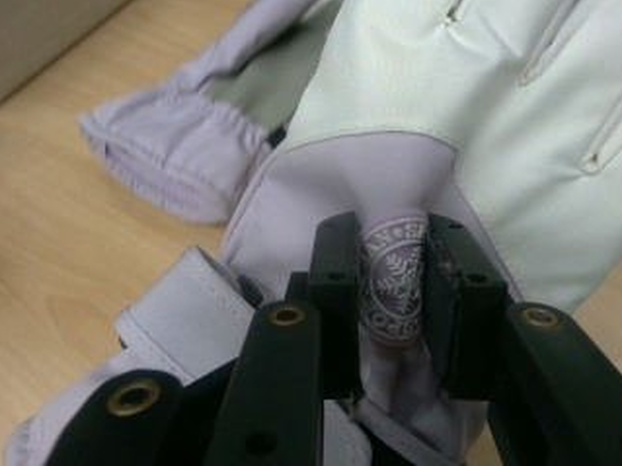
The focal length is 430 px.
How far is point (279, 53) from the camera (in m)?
0.292
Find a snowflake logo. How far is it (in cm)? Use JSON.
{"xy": [394, 281], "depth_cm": 9.5}
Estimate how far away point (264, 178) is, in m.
0.127
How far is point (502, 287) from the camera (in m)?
0.074
